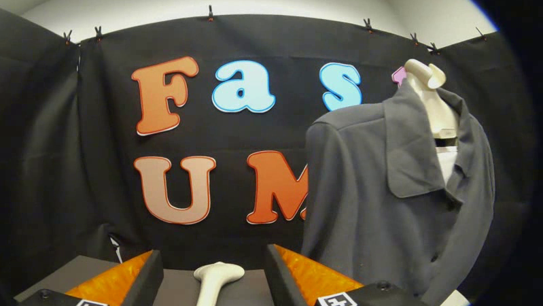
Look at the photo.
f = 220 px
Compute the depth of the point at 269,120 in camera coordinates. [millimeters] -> about 882 millimeters
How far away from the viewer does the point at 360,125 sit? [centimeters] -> about 25.5 centimeters
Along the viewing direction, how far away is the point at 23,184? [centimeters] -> about 38.1 centimeters
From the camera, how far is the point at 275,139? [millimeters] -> about 886 millimeters
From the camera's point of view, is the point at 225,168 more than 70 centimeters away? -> yes
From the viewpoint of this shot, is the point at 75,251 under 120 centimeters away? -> yes
